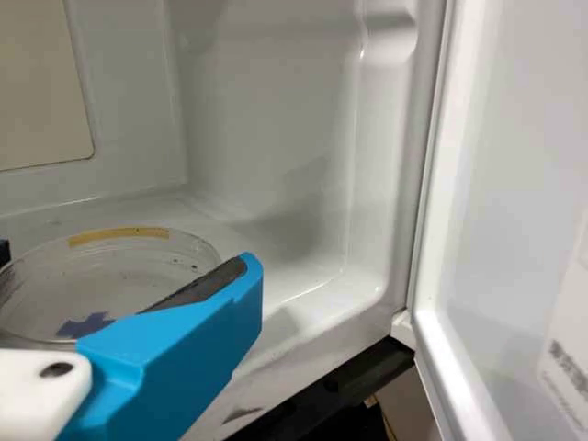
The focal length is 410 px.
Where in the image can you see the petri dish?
(161, 265)

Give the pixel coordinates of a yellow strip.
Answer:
(120, 234)

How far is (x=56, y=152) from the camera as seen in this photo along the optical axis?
32.0 cm

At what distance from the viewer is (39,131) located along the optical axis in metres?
0.310

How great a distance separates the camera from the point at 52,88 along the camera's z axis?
303mm

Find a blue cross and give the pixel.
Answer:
(85, 322)

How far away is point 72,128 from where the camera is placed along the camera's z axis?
1.046ft
